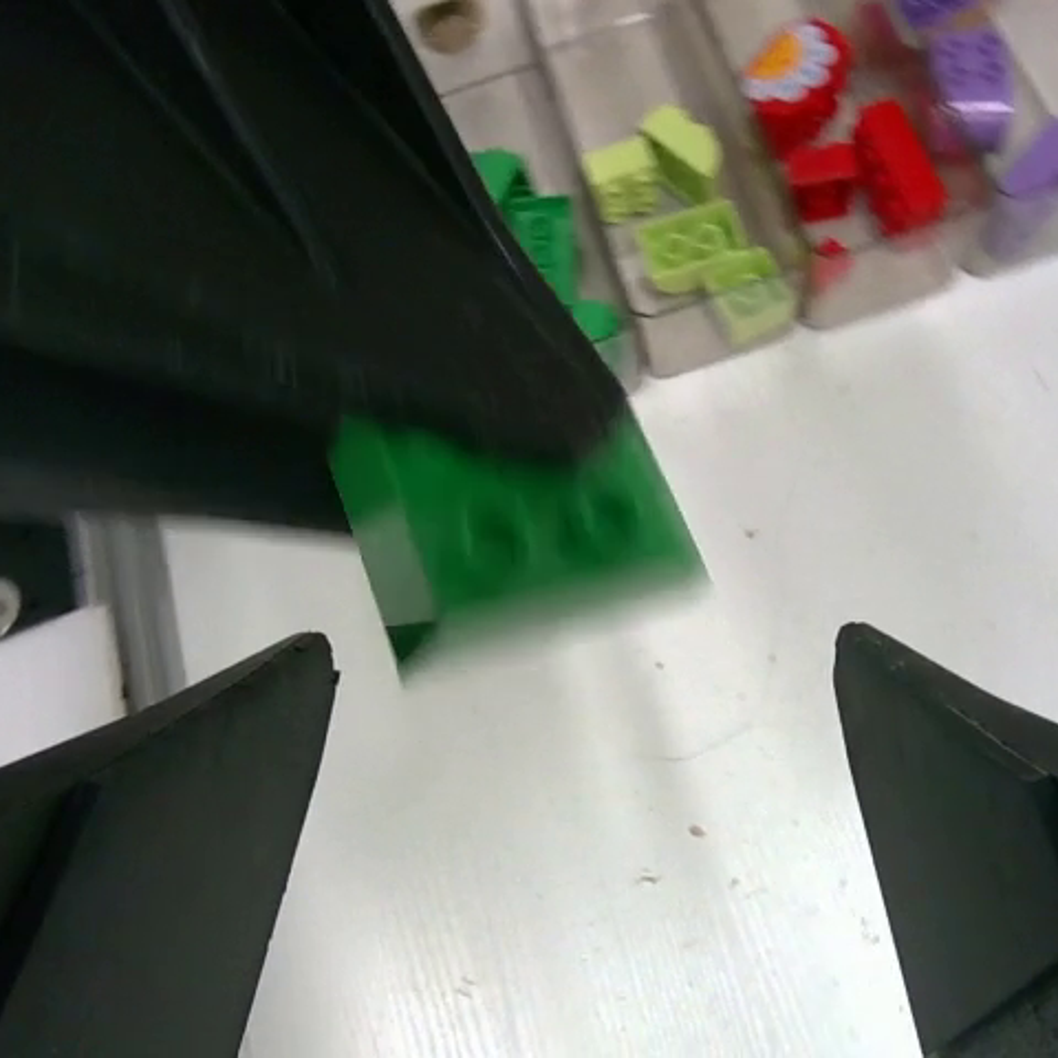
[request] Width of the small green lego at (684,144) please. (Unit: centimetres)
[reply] 3.1 cm
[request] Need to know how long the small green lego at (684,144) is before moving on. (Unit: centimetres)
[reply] 5.0 cm
